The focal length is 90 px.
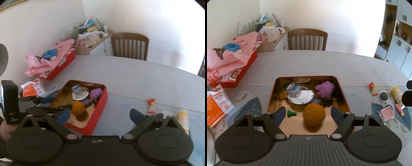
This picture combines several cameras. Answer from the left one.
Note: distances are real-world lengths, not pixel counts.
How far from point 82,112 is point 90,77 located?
0.765 ft

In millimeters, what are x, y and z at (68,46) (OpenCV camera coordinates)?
(-216, -275, 572)

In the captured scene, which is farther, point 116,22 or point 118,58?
point 116,22

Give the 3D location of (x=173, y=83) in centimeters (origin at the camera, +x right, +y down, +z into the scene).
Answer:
(36.1, -1.8, 36.7)

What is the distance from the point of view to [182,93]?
316 mm

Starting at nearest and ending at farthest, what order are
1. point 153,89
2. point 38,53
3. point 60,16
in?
1. point 153,89
2. point 38,53
3. point 60,16

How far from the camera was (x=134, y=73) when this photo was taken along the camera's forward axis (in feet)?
1.517

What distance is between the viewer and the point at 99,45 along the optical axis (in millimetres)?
825

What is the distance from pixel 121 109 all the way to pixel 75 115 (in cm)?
16.4

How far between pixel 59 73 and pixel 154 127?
63.3cm

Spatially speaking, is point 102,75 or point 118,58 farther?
point 118,58

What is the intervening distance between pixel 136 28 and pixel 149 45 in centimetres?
26.2

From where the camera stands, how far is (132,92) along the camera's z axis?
1.258 ft

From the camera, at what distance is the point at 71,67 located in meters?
0.620

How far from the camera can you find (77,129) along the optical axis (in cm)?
26.5

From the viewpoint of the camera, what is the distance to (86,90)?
391 millimetres

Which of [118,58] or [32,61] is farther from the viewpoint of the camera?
[118,58]

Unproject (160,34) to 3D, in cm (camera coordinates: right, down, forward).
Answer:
(68.8, -60.3, 80.9)

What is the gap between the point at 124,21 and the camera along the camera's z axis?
900 millimetres

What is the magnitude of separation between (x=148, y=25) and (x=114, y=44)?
1.626 feet

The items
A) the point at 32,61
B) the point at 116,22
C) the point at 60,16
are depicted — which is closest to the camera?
the point at 32,61

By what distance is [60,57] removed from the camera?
48.5 centimetres

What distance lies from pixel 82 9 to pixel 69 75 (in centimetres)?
97.5
